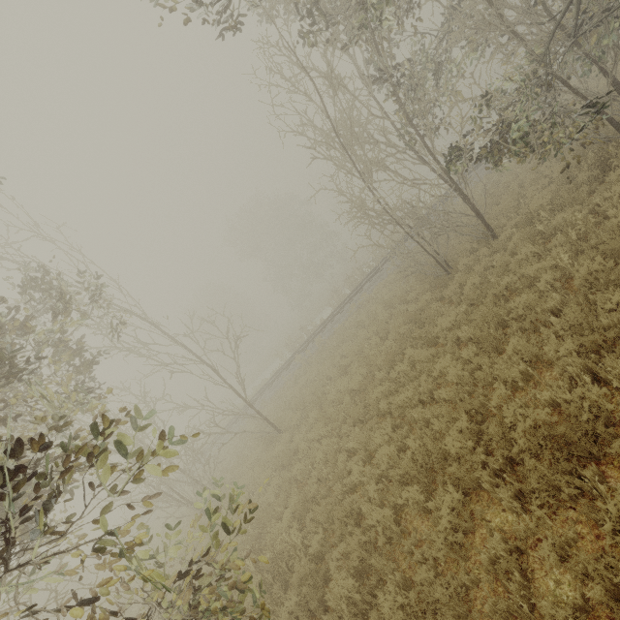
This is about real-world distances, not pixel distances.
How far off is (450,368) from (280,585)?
5977 millimetres

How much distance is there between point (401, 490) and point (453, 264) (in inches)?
362

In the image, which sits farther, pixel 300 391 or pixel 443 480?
pixel 300 391

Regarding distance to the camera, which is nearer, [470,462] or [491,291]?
[470,462]

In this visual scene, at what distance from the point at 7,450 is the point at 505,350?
315 inches

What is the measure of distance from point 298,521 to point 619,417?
7.02 m

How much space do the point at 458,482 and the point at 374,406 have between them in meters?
3.93

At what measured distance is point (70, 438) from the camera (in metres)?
2.71

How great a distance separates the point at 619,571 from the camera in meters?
3.00

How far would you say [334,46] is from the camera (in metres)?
7.43

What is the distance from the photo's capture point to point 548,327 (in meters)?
6.34

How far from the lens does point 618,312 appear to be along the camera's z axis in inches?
194

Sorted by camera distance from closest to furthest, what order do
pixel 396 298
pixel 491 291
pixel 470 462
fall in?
pixel 470 462
pixel 491 291
pixel 396 298

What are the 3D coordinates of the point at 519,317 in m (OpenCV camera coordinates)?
(4.78, 0.17, 7.07)

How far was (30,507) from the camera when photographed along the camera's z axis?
2.36m

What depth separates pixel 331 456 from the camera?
874 centimetres

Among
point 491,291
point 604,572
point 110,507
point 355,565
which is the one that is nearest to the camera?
point 110,507

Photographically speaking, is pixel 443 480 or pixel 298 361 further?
pixel 298 361

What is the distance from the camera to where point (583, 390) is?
4215mm

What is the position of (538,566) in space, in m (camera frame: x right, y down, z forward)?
(2.76, 3.09, 3.74)

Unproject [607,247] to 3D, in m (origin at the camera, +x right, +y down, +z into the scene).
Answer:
(5.67, -1.19, 5.90)

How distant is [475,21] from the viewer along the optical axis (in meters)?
8.55
